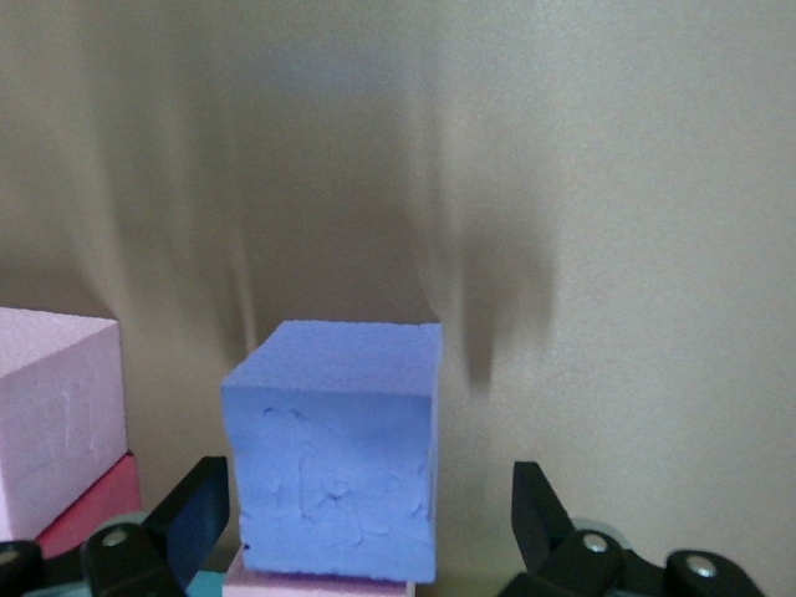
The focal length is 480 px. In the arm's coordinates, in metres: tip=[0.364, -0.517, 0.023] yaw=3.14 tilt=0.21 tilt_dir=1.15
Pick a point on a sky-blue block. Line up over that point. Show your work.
Sky-blue block: at (330, 407)
Where the gripper would land: (371, 486)
Gap right in the image ≈ -0.005 m
Gap up in the image ≈ 0.044 m
Image right, in the arm's axes = (cos(yaw), sin(yaw)) = (cos(3.14), sin(3.14)) = (-1.000, 0.002)
Image up, in the arm's axes = (-sin(yaw), cos(yaw)) = (-0.002, -1.000)
Move = gap right * image right + gap up * image up = -0.005 * (-1.000, 0.002) + 0.044 * (-0.002, -1.000) = (0.005, -0.044) m
New position = tip + move = (0.364, -0.517) + (0.005, -0.044) = (0.369, -0.561) m
Distance to move = sqrt(0.005^2 + (-0.044)^2) = 0.044 m
Lined up before the move (within 0.02 m)? 0.044 >= 0.02, so no
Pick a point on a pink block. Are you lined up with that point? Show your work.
Pink block: at (62, 401)
Where the gripper would land: (371, 486)
Gap right in the image ≈ -0.107 m
Gap up in the image ≈ 0.029 m
Image right, in the arm's axes = (cos(yaw), sin(yaw)) = (cos(3.14), sin(3.14)) = (-1.000, 0.002)
Image up, in the arm's axes = (-sin(yaw), cos(yaw)) = (-0.002, -1.000)
Move = gap right * image right + gap up * image up = -0.107 * (-1.000, 0.002) + 0.029 * (-0.002, -1.000) = (0.107, -0.029) m
New position = tip + move = (0.364, -0.517) + (0.107, -0.029) = (0.471, -0.546) m
Distance to move = sqrt(0.107^2 + (-0.029)^2) = 0.111 m
Lined up (within 0.02 m)? 0.111 >= 0.02, so no
